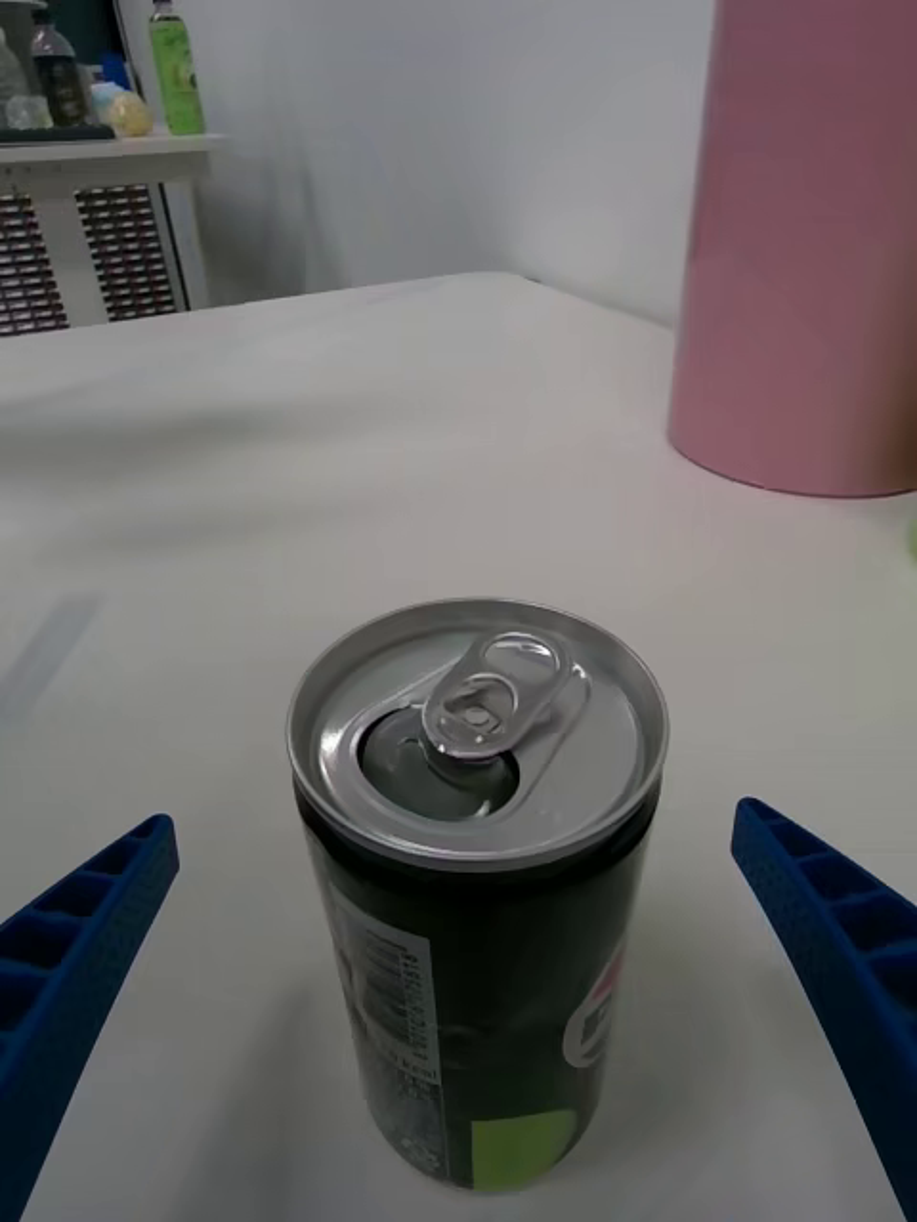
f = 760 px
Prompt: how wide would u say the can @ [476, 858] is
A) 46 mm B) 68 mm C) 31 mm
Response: A

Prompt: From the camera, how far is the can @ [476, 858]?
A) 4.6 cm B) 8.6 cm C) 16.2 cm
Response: B

